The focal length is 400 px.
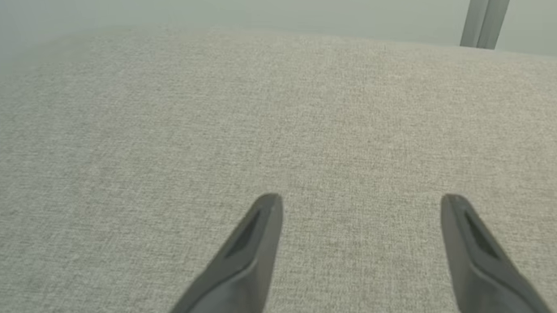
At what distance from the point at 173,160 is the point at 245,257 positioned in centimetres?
17.5

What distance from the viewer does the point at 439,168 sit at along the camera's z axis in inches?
8.85

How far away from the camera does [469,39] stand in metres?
0.68

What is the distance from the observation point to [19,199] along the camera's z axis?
0.23 metres

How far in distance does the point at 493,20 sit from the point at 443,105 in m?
0.50

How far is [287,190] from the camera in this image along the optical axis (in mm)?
219

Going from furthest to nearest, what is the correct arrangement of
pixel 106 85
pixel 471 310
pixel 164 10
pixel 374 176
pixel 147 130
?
pixel 164 10 > pixel 106 85 > pixel 147 130 > pixel 374 176 > pixel 471 310

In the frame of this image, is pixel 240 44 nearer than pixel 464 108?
No

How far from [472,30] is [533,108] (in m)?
0.47

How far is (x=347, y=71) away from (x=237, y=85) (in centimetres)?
9.2

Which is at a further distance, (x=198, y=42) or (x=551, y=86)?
(x=198, y=42)

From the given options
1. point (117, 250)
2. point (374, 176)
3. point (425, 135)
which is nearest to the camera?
point (117, 250)

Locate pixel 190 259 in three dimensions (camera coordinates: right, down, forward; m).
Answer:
(-0.040, 0.048, 0.191)

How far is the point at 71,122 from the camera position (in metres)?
0.29

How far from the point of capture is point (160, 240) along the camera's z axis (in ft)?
0.66

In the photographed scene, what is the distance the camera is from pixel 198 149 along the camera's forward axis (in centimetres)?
25.5

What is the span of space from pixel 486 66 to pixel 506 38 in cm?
42.1

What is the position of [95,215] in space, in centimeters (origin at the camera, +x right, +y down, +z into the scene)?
(-9.3, 3.1, 21.9)

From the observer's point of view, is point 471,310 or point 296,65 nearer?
point 471,310

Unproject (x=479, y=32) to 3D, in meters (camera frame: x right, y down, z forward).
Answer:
(0.367, -0.232, 0.675)

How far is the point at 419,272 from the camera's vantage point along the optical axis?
172mm

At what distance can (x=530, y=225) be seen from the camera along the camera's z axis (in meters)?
0.18

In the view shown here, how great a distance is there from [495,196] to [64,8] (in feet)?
2.84
